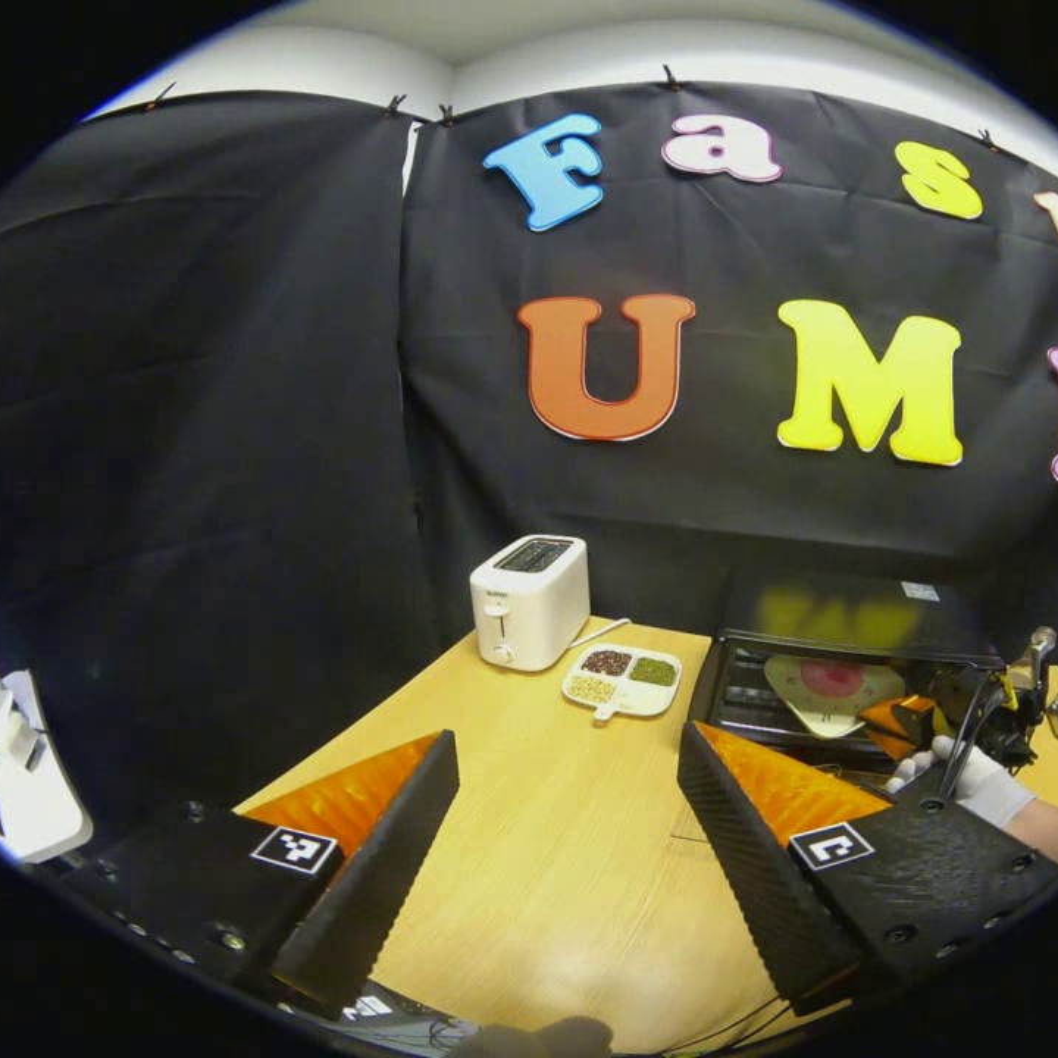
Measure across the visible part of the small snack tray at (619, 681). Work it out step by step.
Actual span ≈ 14.6 cm
Edge pixels: (565, 675), (673, 693)
Span in pixels = √((673 − 565)² + (693 − 675)²) = 109 px
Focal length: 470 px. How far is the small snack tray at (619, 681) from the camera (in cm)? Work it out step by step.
Depth = focal length × actual span / span in pixels = 470 × 14.6 / 109 = 63.0 cm
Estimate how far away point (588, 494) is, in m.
0.805
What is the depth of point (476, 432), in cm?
81.4
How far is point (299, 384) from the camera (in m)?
0.614
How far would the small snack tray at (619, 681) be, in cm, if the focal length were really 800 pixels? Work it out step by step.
Depth = focal length × actual span / span in pixels = 800 × 14.6 / 109 = 107.2 cm
